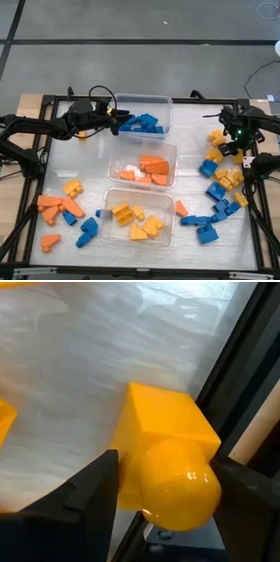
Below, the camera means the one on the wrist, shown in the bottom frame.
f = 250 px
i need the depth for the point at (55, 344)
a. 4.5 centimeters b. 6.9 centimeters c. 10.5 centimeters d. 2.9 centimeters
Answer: c.
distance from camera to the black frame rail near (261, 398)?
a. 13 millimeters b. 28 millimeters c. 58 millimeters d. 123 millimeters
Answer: d.
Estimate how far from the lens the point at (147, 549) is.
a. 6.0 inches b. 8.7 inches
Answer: a.
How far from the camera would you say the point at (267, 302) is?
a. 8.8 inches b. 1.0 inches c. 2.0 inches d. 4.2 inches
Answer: d.
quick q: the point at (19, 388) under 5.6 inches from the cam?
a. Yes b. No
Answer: a.
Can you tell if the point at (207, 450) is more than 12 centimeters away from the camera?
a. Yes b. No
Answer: b.
